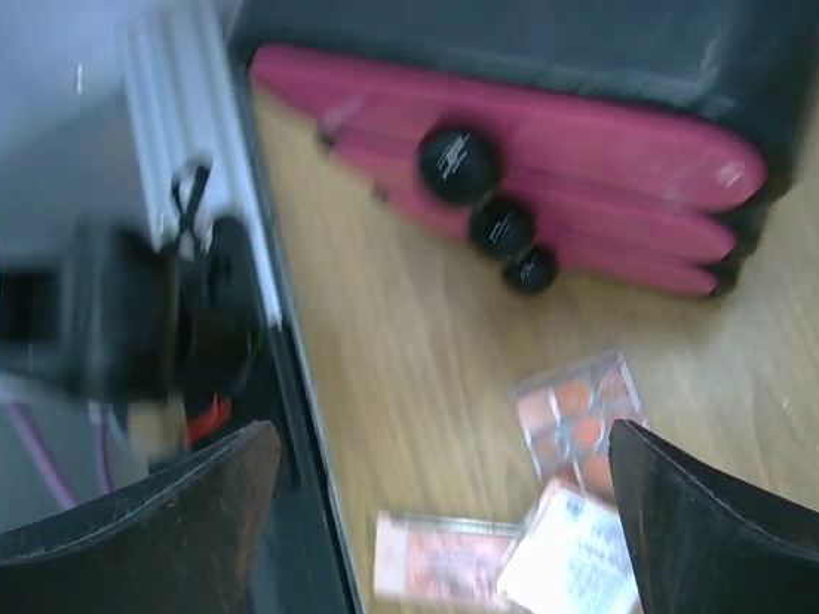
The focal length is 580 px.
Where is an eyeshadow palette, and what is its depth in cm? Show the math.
Position in the image: (567, 408)
Edge pixels: (530, 453), (644, 415)
Span in pixels = sqrt((644 - 530)**2 + (453 - 415)**2) = 120 px
Real span ~ 6.4 cm
Distance from the camera = focal length * real span / span in pixels = 580 * 6.4 / 120 = 30.9 cm
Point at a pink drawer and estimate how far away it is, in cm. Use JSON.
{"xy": [659, 156], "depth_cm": 16.6}
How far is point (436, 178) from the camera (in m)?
0.186
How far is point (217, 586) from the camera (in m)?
0.112
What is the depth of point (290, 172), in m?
0.400
